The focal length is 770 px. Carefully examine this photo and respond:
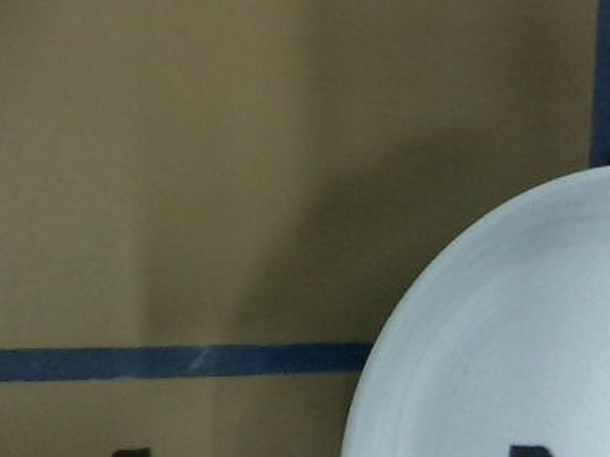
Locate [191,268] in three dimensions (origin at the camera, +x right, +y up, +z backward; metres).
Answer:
(-0.035, -0.012, -0.240)

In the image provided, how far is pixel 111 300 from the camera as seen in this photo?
0.235 meters

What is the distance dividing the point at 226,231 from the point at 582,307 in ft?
0.416

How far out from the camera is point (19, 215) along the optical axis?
22.6 centimetres

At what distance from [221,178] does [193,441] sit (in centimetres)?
8.3

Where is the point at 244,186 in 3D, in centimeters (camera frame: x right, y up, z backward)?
(-1.9, 1.3, -24.2)

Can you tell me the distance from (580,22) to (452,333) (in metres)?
0.115

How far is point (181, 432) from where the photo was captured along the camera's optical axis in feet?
0.801

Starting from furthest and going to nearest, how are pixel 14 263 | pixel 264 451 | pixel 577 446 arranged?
pixel 577 446 > pixel 264 451 > pixel 14 263

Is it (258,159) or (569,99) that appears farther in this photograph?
(569,99)

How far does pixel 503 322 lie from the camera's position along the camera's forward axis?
266 mm

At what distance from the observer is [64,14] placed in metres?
0.224

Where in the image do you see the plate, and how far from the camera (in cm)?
(597,367), 27.8 cm

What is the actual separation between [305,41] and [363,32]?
2.0 cm

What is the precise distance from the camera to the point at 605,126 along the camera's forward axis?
274 mm

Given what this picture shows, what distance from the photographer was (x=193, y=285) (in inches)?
9.48

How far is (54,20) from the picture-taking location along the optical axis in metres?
0.223

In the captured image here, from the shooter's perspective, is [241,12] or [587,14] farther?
[587,14]
